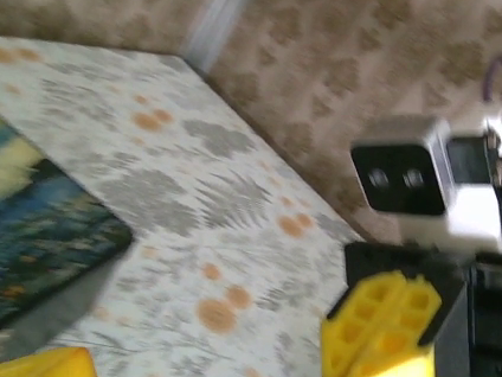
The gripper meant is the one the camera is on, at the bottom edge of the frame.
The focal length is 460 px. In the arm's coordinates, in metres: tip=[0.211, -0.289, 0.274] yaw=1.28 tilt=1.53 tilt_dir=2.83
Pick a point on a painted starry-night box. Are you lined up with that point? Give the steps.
Painted starry-night box: pixel (5, 215)
Where the gripper would land if it went straight down: below the picture
Error right in the picture ≈ -0.126 m
Error up in the picture ≈ 0.176 m
Picture right, in the arm's axes = (cos(yaw), sin(yaw)) = (cos(1.28), sin(1.28)) = (0.287, 0.958)
Picture up, in the arm's axes = (-sin(yaw), cos(yaw)) = (-0.958, 0.287)
Move = error right · picture right + error up · picture up = -0.126 · (0.287, 0.958) + 0.176 · (-0.958, 0.287) = (-0.205, -0.070) m
Target = tip + move = (0.211, -0.289) + (-0.205, -0.070) = (0.006, -0.359) m
Length of the move = √((-0.205)² + (-0.070)²) = 0.217 m
Lined up (within 0.02 m)? 0.217 ≥ 0.02, so no
